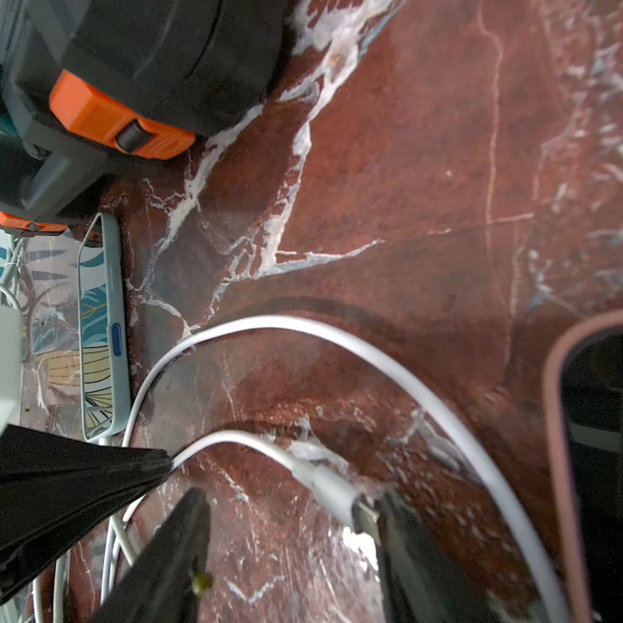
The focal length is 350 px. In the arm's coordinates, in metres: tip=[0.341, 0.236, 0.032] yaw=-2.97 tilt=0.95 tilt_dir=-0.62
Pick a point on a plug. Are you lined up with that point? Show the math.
Plug: pixel (330, 489)
Where the gripper would land if lowered vertically: (328, 491)
Offset right in the picture ≈ 0.000 m
Offset up in the picture ≈ 0.001 m
Picture right, in the arm's axes = (cos(yaw), sin(yaw)) = (cos(-2.97), sin(-2.97)) = (-0.985, -0.171)
Picture up, in the arm's axes = (-sin(yaw), cos(yaw)) = (0.171, -0.985)
Move = offset right × picture right + offset up × picture up = 0.000 × (-0.985, -0.171) + 0.001 × (0.171, -0.985) = (0.000, -0.001) m
Goal = tip + move = (0.341, 0.236) + (0.000, -0.001) = (0.341, 0.235) m
Length of the move = √(0.000² + (-0.001)²) = 0.001 m
Lined up (within 0.02 m)? 0.001 < 0.02, so yes
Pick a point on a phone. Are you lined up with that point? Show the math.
Phone: pixel (109, 323)
Where the gripper would land if lowered vertically: (328, 491)
Offset right in the picture ≈ -0.176 m
Offset up in the picture ≈ 0.060 m
Picture right, in the arm's axes = (cos(yaw), sin(yaw)) = (cos(-2.97), sin(-2.97)) = (-0.985, -0.171)
Picture up, in the arm's axes = (-sin(yaw), cos(yaw)) = (0.171, -0.985)
Move = offset right × picture right + offset up × picture up = -0.176 × (-0.985, -0.171) + 0.060 × (0.171, -0.985) = (0.184, -0.029) m
Goal = tip + move = (0.341, 0.236) + (0.184, -0.029) = (0.525, 0.207) m
Length of the move = √(0.184² + (-0.029)²) = 0.186 m
Lined up (within 0.02 m)? 0.186 ≥ 0.02, so no
